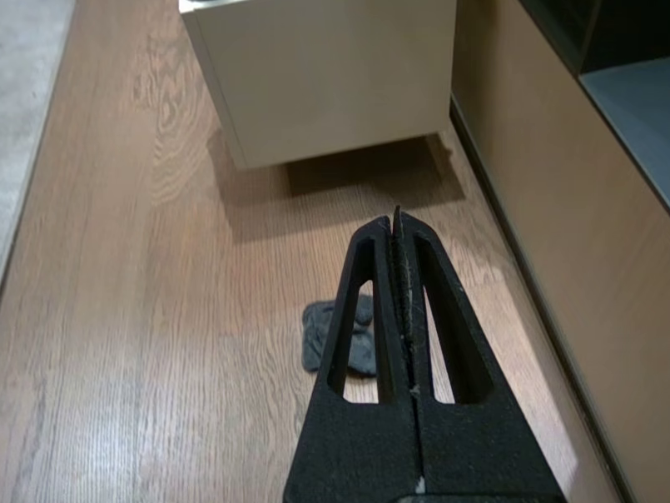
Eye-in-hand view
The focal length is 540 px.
1. is the camera less than 0.65 m away from the spot at x=667, y=135
Yes
2. Does the spot at x=181, y=227 or the spot at x=511, y=9 sit farther from the camera?
The spot at x=181, y=227
3. Please report the distance between the lens and the spot at x=267, y=154. Give it in meters.
0.905 m
4. Now determine: the spot at x=212, y=78 or the spot at x=83, y=255, which is farther from the camera?
The spot at x=83, y=255
5. depth from camera for the spot at x=493, y=299
Give it in meters.
0.846 m
6. Work out how far the spot at x=267, y=154 is from the spot at x=667, y=135. Give it in meters.
0.592 m
